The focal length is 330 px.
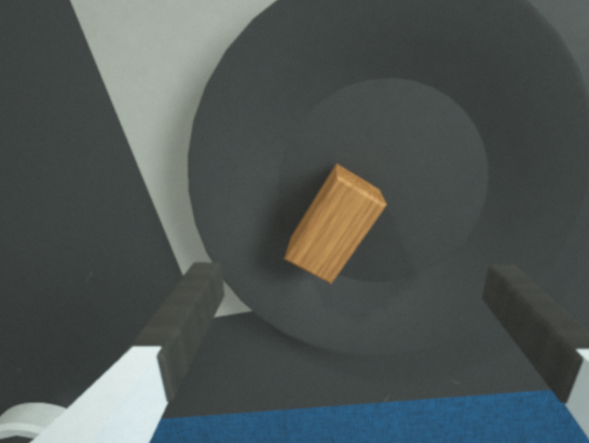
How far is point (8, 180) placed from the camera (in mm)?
214

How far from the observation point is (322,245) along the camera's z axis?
16.6 centimetres

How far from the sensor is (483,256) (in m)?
0.185

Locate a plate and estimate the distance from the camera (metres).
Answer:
(411, 125), 0.170 metres

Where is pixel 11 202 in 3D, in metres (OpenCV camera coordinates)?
(-0.170, -0.011, 0.219)

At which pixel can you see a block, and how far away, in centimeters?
(334,224), 16.1 centimeters

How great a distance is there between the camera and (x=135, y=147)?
7.76 inches

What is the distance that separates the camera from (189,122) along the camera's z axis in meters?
0.188

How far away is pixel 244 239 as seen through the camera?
0.195 m

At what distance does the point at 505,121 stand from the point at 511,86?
17 mm

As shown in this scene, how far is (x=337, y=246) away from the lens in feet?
0.543

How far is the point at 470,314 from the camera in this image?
0.191 metres

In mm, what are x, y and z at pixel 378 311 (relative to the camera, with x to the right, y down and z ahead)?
(54, 58, 205)
